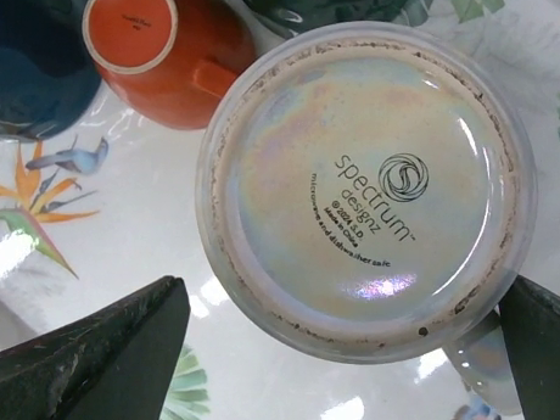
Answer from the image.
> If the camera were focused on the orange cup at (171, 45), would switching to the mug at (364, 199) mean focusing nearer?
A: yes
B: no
A: yes
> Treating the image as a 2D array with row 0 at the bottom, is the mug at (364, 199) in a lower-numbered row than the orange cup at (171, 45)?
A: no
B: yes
B: yes
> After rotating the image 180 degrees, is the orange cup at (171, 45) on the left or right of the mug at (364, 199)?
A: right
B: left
A: right
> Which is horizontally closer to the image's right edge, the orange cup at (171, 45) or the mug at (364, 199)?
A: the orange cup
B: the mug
B: the mug
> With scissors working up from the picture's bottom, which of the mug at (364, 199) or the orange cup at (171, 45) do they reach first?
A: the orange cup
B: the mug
B: the mug
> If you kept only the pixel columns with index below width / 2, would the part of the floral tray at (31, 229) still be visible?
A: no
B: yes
B: yes
